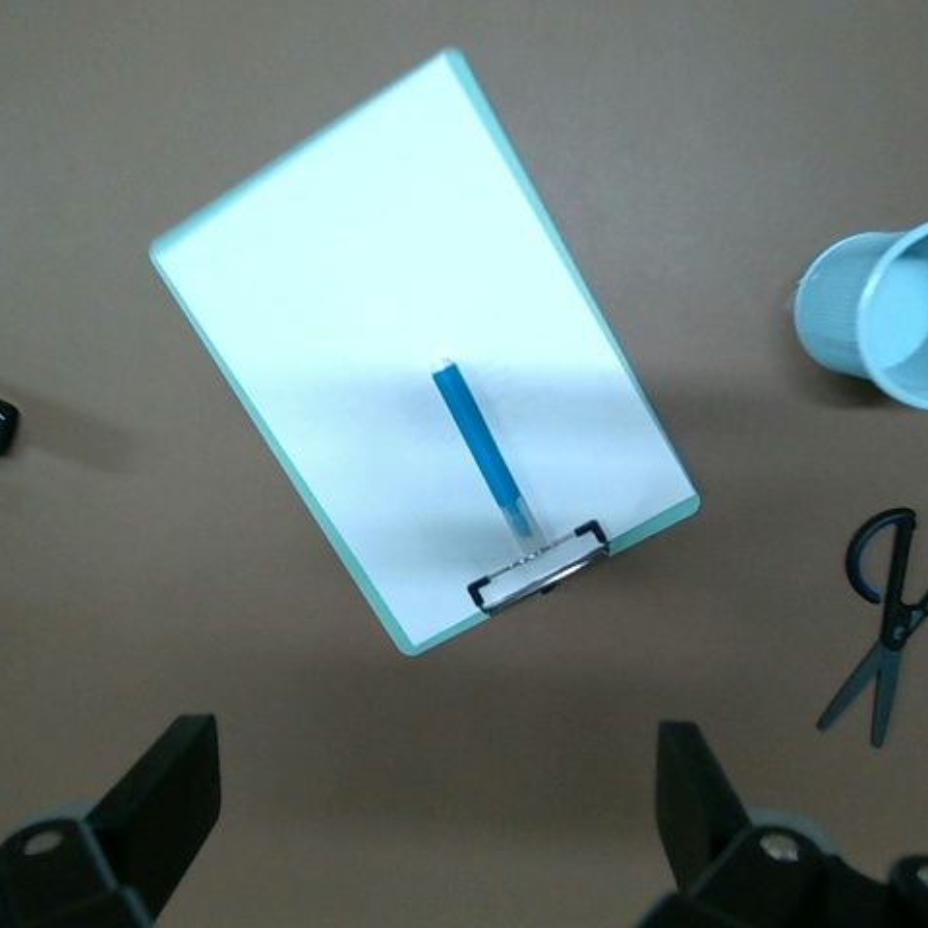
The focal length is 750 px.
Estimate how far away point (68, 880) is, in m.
0.098
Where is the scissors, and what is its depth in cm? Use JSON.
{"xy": [903, 617], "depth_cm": 47.2}
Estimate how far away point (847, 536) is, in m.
0.468
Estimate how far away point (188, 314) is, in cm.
46.6
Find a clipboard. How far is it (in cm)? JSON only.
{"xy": [397, 246], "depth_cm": 44.7}
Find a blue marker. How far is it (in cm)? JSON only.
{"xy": [453, 387], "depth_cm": 45.1}
